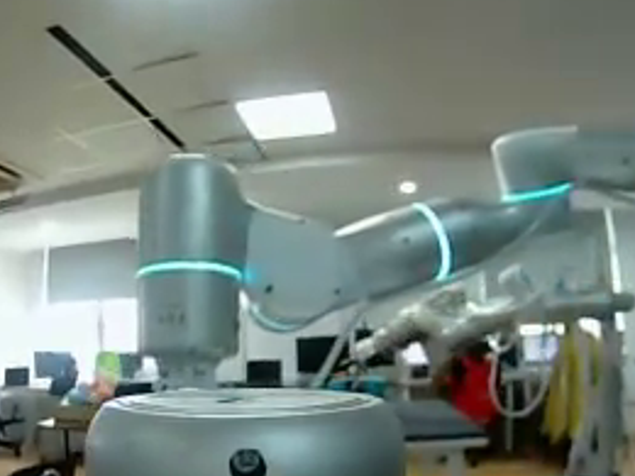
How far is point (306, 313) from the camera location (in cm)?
53.8

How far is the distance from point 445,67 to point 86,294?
4244mm

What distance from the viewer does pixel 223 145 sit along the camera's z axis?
3930mm

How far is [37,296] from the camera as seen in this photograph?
18.002ft

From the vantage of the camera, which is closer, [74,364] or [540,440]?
[540,440]

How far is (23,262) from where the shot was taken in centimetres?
556.0

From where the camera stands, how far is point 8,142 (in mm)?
3276

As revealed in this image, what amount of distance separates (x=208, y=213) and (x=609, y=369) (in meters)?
2.194

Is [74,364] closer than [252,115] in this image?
No

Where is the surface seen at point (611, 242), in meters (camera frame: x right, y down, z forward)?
(3.036, -0.074, 4.737)

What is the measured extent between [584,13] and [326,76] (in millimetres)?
1563

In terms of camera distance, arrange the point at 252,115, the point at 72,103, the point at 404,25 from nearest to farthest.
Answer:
the point at 404,25
the point at 72,103
the point at 252,115

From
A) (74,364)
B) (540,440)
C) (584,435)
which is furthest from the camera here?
(74,364)

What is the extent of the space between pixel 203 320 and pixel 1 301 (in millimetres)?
6022

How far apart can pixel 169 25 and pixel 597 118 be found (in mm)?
3001

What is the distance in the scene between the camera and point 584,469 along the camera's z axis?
1.996 m

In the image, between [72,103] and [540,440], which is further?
[540,440]

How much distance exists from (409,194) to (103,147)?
2750 mm

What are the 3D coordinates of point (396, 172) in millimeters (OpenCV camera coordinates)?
(673, -568, 4346)

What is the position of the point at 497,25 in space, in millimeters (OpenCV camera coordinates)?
(969, -1164, 2503)

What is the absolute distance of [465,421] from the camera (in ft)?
5.933

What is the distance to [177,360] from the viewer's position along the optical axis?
0.423m

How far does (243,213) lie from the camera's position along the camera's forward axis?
502 millimetres
